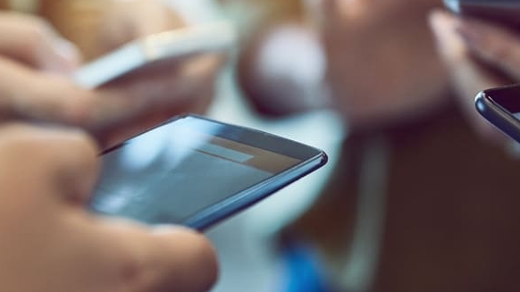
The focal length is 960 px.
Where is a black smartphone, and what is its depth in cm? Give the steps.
Location: (197, 171)
Edges: (96, 187), (326, 155)
Size in pixels = sqrt((326 - 96)^2 + (187 - 155)^2) = 232 px
Actual size: about 10.0 cm
Distance = focal length * actual size / size in pixels = 960 * 10.0 / 232 = 41.4 cm
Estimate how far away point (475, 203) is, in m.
0.814
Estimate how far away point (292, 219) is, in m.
0.955
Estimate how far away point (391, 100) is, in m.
0.847
